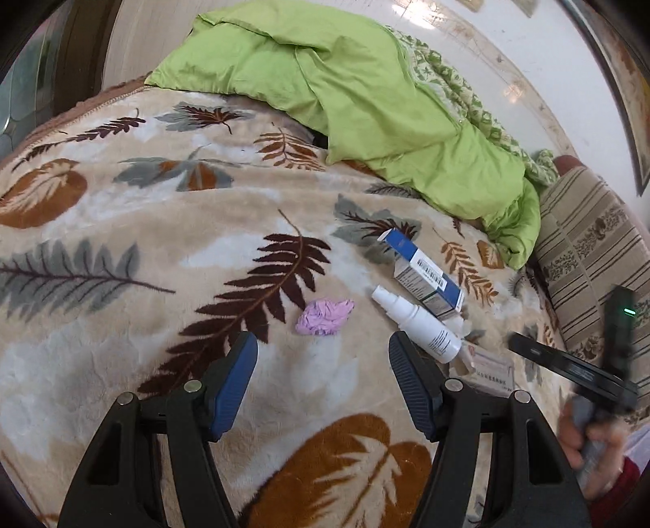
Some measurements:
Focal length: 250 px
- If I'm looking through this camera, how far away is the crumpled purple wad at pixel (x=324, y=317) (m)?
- Approx. 0.175 m.
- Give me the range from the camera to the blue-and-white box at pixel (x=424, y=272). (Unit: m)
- Approx. 0.239 m.
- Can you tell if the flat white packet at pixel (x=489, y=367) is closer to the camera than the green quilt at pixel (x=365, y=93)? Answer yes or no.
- Yes.
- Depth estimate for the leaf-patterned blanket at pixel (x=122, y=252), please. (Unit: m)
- Approx. 0.138 m.
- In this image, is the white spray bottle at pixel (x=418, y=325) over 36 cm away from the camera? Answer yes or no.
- No.
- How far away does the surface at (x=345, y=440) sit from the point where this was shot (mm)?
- Approx. 132 mm.
